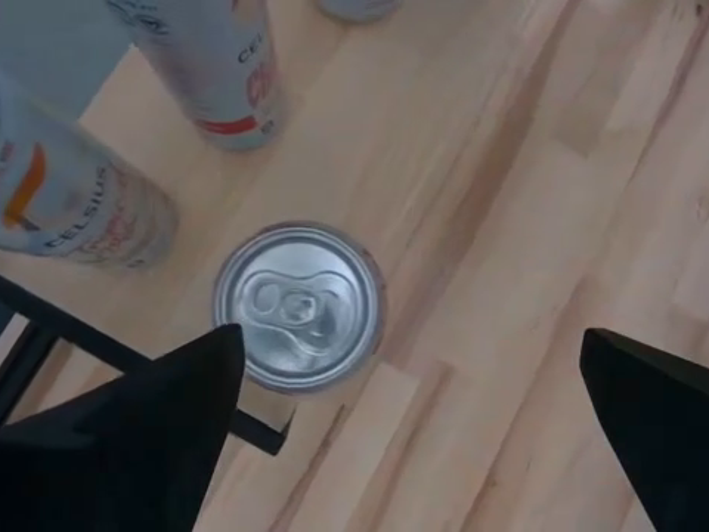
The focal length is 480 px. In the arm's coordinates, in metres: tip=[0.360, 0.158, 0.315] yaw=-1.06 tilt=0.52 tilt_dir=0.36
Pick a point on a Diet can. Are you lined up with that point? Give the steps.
Diet can: pixel (299, 287)
Spot straight below the gripper: (364, 353)
Error right in the picture ≈ -0.034 m
Error up in the picture ≈ 0.023 m
Picture right, in the arm's axes = (cos(yaw), sin(yaw)) = (cos(-1.06), sin(-1.06)) = (0.489, -0.872)
Picture up, in the arm's axes = (-sin(yaw), cos(yaw)) = (0.872, 0.489)
Move = error right · picture right + error up · picture up = -0.034 · (0.489, -0.872) + 0.023 · (0.872, 0.489) = (0.003, 0.041) m
Target = tip + move = (0.360, 0.158) + (0.003, 0.041) = (0.363, 0.199) m
Length of the move = √(0.003² + 0.041²) = 0.041 m
Lined up (within 0.02 m)? 0.041 ≥ 0.02, so no
